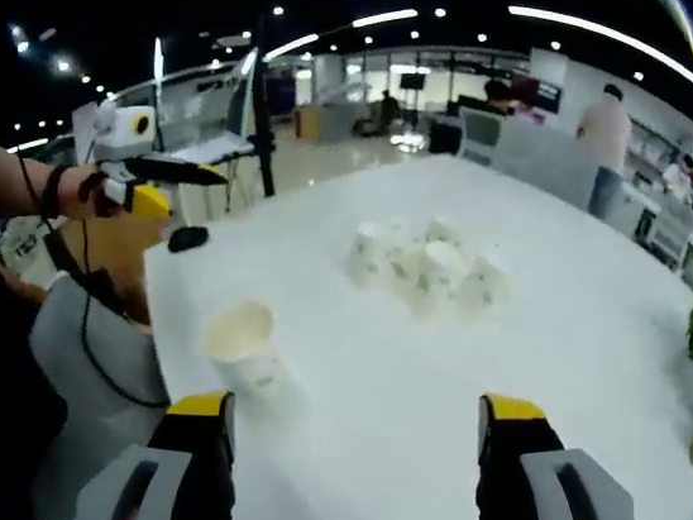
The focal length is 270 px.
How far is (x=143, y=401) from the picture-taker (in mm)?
209

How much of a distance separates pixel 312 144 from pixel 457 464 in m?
5.274

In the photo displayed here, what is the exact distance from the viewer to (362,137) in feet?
16.285

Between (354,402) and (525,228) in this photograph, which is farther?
(525,228)

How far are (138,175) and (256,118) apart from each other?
507 mm

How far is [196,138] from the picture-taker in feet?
14.723

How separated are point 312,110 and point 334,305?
5.068 metres

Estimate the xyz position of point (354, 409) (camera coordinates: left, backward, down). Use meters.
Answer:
(-0.008, -0.235, 0.146)

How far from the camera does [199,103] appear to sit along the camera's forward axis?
4.165 m

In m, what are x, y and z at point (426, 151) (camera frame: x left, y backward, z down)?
(-1.408, -4.371, -1.957)

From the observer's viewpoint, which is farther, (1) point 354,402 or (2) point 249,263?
(2) point 249,263

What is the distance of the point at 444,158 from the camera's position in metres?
1.056

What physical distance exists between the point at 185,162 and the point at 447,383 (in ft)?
1.374

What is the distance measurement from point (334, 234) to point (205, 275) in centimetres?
25.0

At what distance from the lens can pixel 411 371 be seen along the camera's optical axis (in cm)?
27.0

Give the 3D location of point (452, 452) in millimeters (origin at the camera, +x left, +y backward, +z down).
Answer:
(-98, -189, 177)

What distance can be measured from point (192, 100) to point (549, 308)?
6089 millimetres

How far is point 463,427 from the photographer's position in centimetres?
20.9

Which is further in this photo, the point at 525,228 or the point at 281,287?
the point at 525,228

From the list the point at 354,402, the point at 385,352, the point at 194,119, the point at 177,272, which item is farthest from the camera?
the point at 194,119

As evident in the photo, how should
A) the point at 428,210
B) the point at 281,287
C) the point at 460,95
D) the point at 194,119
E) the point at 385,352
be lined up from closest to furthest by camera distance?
the point at 385,352 < the point at 281,287 < the point at 428,210 < the point at 460,95 < the point at 194,119

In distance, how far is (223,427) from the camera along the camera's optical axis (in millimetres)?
73

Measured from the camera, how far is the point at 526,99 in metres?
1.938
